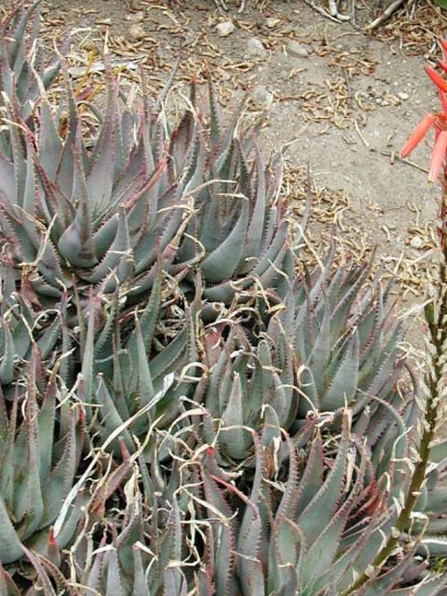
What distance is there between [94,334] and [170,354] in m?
0.17

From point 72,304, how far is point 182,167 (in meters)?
0.46

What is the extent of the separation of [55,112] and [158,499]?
1.09m

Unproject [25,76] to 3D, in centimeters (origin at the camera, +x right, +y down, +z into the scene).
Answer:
(-51, -57, 260)

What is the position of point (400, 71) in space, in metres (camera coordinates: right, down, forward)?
(0.64, -0.82, 3.62)

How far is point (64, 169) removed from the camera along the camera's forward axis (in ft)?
7.35

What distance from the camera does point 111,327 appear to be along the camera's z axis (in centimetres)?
206

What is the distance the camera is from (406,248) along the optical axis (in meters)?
3.08

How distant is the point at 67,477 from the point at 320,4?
2498 mm

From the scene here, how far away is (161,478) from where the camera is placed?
1901 mm

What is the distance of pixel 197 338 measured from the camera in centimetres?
212

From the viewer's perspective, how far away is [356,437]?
6.75 ft

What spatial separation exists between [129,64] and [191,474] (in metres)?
1.80

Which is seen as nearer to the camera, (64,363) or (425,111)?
(64,363)

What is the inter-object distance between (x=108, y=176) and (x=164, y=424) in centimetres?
57

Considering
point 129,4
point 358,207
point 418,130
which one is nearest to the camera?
point 418,130

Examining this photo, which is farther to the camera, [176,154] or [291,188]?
[291,188]

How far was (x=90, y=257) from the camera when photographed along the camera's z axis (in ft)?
7.05

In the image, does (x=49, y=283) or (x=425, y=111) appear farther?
(x=425, y=111)

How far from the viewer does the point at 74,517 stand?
185 centimetres

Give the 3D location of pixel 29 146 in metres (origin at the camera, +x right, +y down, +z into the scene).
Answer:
(-0.39, -0.31, 2.06)

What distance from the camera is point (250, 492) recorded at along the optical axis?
2.03m

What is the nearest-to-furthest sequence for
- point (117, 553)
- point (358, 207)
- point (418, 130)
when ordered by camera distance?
1. point (418, 130)
2. point (117, 553)
3. point (358, 207)
